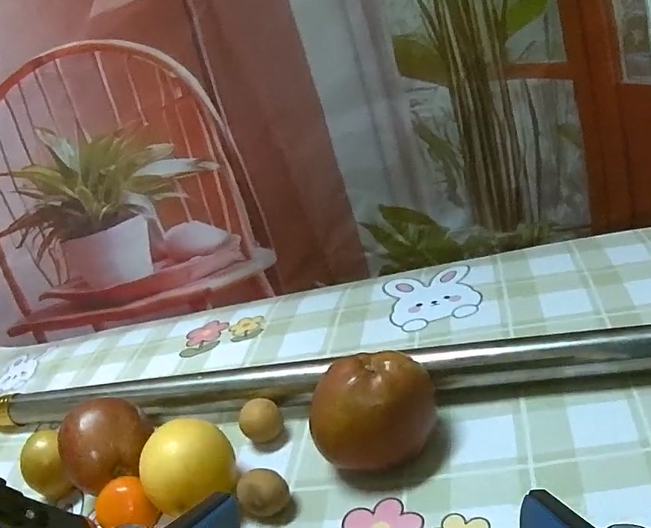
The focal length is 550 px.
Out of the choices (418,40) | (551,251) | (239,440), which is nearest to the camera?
(239,440)

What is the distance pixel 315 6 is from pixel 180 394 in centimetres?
43.7

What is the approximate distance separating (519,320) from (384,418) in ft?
0.507

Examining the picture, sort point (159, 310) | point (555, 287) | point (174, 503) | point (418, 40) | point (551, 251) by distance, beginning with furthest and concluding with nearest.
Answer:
point (159, 310), point (418, 40), point (551, 251), point (555, 287), point (174, 503)

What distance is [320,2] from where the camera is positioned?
57.4 cm

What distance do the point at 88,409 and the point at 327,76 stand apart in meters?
0.444

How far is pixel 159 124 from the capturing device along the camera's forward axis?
652mm

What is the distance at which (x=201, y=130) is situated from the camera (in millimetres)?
654

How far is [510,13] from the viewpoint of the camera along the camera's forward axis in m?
0.551

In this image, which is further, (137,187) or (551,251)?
(137,187)

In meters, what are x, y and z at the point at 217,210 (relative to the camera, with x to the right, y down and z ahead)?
(-0.137, -0.071, 0.700)

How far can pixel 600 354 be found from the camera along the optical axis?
284 mm

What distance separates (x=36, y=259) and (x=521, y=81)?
0.695 m

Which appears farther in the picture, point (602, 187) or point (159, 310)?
point (159, 310)

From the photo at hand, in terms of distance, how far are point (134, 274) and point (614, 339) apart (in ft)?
2.095

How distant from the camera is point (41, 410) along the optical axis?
434 millimetres

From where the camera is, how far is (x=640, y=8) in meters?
0.521

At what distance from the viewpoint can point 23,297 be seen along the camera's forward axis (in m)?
0.787

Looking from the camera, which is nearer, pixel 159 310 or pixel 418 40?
pixel 418 40

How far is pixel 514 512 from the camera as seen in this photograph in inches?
9.24

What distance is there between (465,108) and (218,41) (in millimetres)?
292

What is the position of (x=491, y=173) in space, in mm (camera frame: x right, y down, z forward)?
(193, -112, 636)

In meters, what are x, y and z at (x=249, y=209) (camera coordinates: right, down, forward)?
(-0.097, -0.070, 0.698)
